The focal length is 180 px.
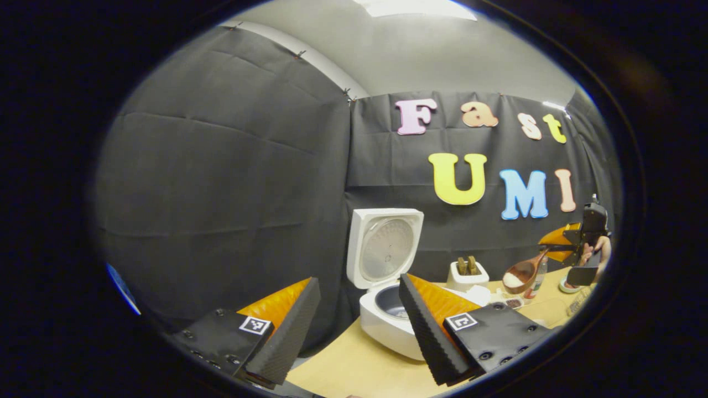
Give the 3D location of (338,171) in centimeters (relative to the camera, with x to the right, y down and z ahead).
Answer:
(-10.4, -22.0, 111.3)

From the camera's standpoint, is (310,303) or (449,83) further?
(449,83)

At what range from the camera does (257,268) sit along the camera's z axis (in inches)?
23.43

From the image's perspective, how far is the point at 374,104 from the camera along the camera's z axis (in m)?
1.192

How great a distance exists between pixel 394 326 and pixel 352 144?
3.932 feet

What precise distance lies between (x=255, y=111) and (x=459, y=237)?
1.224m

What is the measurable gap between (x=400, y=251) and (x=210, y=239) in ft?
2.113

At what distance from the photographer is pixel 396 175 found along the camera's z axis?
1023 millimetres

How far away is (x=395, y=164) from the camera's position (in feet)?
3.406

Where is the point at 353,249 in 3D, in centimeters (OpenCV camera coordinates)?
(-0.3, 13.4, 42.2)

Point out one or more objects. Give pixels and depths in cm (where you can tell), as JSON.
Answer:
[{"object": "wooden table", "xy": [354, 365]}, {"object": "white rice cooker", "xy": [384, 321], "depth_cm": 32.3}, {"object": "white chopstick holder", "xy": [467, 277], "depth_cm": 47.4}]

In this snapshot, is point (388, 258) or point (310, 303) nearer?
point (310, 303)

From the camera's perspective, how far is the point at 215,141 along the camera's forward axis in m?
0.447

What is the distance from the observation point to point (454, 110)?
89.9cm

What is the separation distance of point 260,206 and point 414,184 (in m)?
0.804

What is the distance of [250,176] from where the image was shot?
60.0 centimetres

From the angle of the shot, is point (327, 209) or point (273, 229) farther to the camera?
point (327, 209)

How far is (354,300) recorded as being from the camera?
39.85 inches
